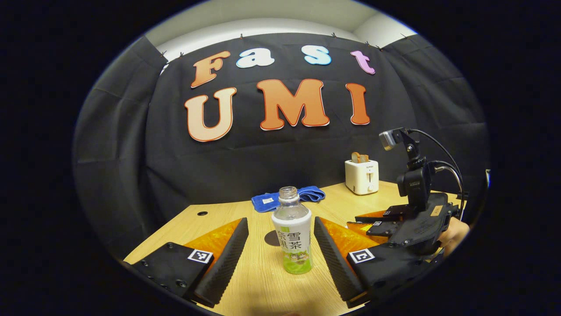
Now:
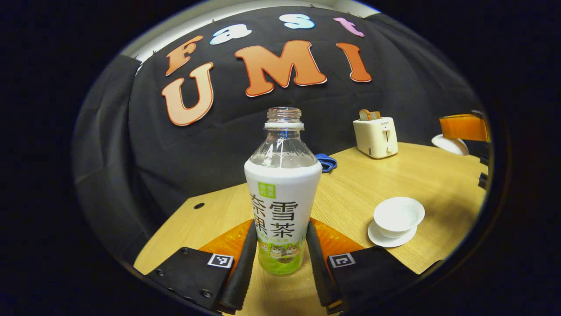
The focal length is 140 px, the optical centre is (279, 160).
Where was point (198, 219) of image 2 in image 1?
[202, 225]
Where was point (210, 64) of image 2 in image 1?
[234, 89]
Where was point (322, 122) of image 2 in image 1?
[319, 158]
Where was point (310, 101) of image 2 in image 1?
[313, 140]
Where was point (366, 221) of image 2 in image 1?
hidden
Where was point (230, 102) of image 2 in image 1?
[245, 131]
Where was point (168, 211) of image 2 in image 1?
[169, 212]
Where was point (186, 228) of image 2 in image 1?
[189, 231]
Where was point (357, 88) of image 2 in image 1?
[354, 131]
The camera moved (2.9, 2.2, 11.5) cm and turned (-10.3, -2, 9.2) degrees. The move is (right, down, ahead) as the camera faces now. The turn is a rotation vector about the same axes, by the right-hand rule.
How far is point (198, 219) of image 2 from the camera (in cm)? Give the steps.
Same point in image 1: (202, 225)
Lens distortion: too large to triangulate
Depth ~ 36.7 cm
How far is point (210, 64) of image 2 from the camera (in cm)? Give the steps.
Same point in image 1: (234, 89)
Lens distortion: too large to triangulate
Depth ~ 45.0 cm
